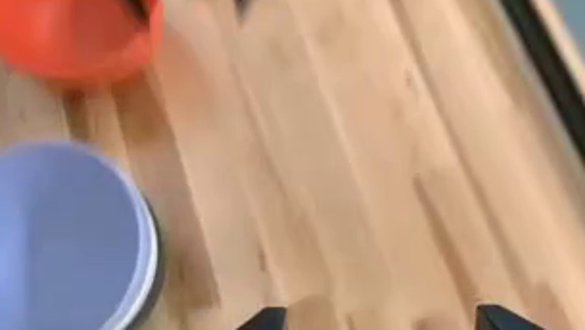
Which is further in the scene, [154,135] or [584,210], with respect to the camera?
[154,135]

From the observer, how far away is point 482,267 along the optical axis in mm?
490

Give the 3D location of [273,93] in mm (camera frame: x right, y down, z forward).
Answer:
(-16, -63, 569)

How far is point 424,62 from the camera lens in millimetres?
569

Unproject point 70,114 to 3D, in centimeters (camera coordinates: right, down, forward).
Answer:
(-19.9, -4.4, 57.8)

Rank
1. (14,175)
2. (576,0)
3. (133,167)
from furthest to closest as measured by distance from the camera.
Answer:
(576,0) > (133,167) > (14,175)

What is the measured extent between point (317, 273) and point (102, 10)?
318mm

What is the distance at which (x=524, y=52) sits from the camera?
1.849ft

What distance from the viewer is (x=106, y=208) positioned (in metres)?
0.453

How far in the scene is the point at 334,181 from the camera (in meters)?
0.530

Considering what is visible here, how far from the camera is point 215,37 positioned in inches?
23.52

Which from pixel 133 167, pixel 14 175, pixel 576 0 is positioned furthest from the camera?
pixel 576 0

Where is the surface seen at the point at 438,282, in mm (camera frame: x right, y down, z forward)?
(118, 95, 489)

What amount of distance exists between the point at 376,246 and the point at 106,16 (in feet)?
1.079

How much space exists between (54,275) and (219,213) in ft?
0.448

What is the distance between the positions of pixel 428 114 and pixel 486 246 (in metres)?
0.128

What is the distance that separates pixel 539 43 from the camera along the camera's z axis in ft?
1.826

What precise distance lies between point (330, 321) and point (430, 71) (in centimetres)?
24.1

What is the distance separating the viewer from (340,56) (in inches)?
22.76

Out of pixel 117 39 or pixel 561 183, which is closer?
pixel 561 183

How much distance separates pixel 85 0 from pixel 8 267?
26.5 cm

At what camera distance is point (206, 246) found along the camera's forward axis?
517mm

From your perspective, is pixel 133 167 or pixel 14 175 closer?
pixel 14 175
